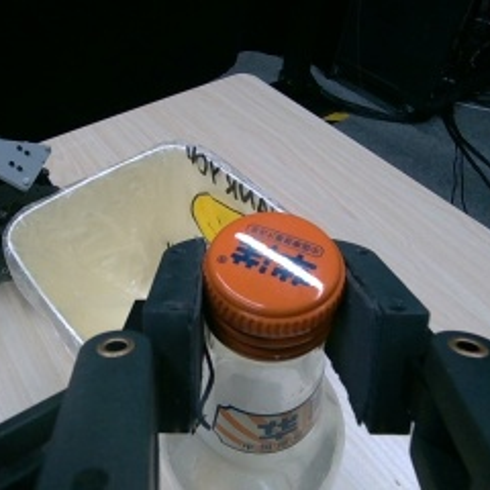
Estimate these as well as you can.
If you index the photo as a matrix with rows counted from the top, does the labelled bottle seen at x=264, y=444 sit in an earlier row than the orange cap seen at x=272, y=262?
no
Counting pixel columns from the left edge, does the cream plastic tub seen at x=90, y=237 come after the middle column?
no
